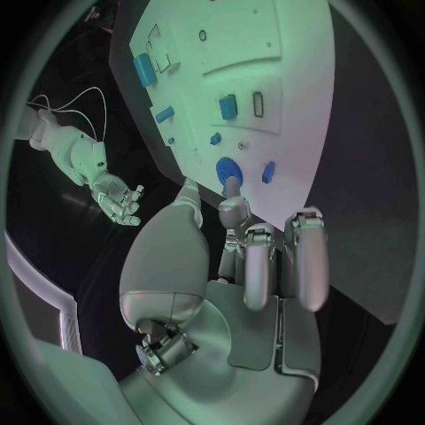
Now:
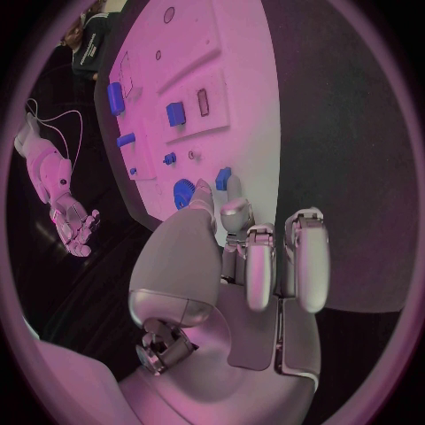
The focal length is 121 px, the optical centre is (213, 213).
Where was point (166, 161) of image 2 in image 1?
[212, 143]
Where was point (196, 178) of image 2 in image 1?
[240, 160]
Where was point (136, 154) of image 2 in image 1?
[174, 126]
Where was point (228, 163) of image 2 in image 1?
[273, 159]
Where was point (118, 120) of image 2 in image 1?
[147, 90]
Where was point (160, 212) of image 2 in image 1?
[197, 177]
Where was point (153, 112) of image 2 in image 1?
[196, 91]
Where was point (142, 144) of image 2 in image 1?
[182, 118]
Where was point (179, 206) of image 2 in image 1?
[221, 180]
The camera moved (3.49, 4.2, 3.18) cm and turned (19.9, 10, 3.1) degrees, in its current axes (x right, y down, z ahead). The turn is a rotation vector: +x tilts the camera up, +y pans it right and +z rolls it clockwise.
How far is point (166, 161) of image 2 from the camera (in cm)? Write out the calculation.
Match in image 1: (212, 143)
Lens distortion: too large to triangulate
Estimated depth ≈ 17.9 cm
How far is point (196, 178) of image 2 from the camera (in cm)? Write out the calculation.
Match in image 1: (240, 160)
Lens distortion: too large to triangulate
Estimated depth ≈ 18.3 cm
